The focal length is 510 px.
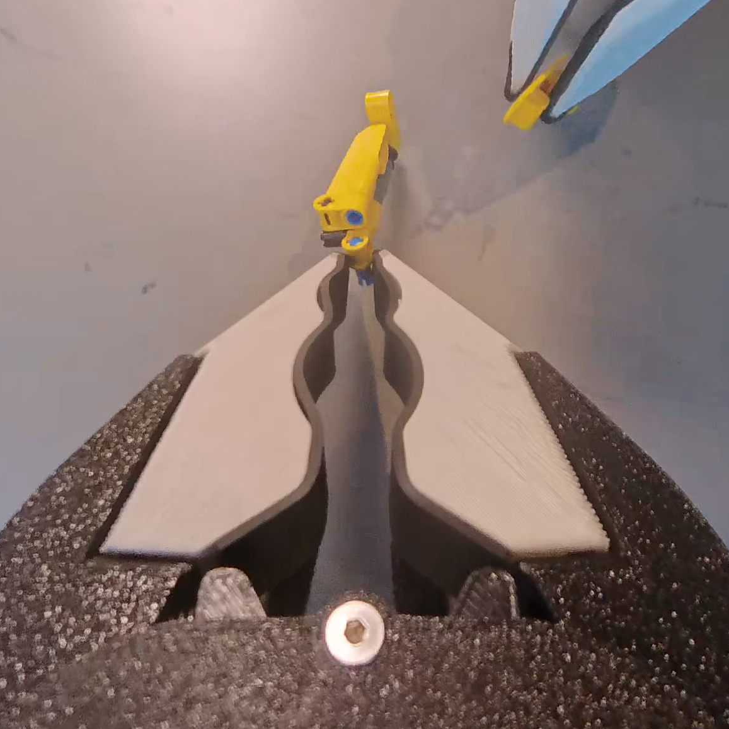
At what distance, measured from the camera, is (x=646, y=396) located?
17.9cm

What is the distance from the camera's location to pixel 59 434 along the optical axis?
0.157m

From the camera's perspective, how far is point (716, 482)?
0.579ft

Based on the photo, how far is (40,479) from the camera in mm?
155

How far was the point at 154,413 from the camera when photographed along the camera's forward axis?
0.085 metres

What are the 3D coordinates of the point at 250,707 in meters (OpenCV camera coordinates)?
(-0.011, 0.031, 0.051)

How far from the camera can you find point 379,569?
6.34 inches

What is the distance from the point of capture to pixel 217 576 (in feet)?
0.209

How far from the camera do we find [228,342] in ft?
0.326

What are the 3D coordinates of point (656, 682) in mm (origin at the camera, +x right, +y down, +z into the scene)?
(28, 30, 52)

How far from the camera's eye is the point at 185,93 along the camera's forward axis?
0.179 m
